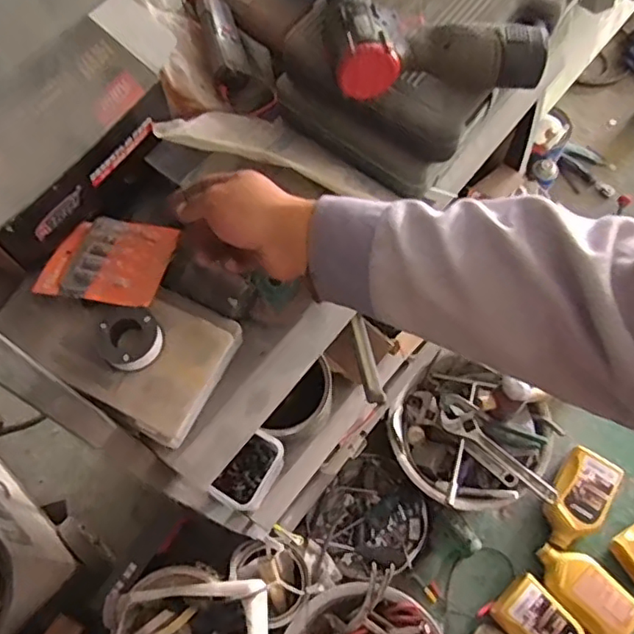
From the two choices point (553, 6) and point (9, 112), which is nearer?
point (9, 112)

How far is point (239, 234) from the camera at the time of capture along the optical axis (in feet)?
1.52

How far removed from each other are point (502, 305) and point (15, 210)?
15.18 inches

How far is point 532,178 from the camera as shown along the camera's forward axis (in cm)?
156.3

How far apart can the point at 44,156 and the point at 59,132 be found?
2.3cm

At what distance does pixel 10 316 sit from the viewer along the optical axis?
1.759 feet

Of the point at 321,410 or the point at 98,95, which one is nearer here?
the point at 98,95

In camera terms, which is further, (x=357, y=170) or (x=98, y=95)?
(x=357, y=170)

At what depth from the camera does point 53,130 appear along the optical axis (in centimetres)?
48.5

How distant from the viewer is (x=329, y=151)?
0.66 meters

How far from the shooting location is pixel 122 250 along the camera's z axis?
1.774 ft

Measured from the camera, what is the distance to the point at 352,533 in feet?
4.18

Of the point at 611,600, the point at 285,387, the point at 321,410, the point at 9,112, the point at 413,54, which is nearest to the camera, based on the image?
the point at 9,112

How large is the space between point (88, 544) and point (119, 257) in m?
0.90

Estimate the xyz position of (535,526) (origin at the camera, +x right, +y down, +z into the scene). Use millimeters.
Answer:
(486, 468, 1307)

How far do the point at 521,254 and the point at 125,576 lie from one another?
107.7cm

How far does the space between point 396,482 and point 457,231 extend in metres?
1.03

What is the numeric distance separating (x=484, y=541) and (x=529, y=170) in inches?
37.30

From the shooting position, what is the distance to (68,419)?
455 mm

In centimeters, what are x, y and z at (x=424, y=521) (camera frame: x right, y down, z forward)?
(23.7, 45.1, 129.0)

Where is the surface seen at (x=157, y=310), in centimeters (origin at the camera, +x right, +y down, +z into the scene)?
(-14.5, -0.6, 53.2)

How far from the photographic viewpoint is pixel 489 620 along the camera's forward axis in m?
1.23

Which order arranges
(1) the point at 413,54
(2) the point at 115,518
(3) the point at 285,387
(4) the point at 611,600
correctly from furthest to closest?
(2) the point at 115,518 > (4) the point at 611,600 > (3) the point at 285,387 > (1) the point at 413,54
